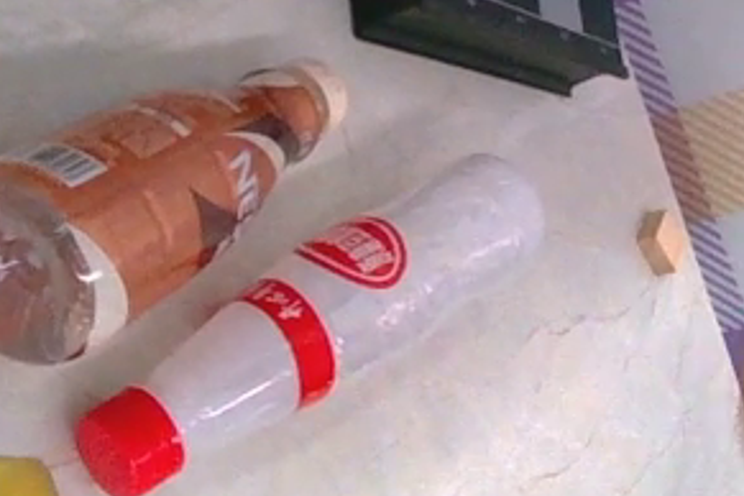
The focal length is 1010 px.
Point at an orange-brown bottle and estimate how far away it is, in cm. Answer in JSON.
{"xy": [65, 233], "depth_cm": 25.1}
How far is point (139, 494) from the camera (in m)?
0.293
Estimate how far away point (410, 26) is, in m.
0.463
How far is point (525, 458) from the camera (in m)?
0.477
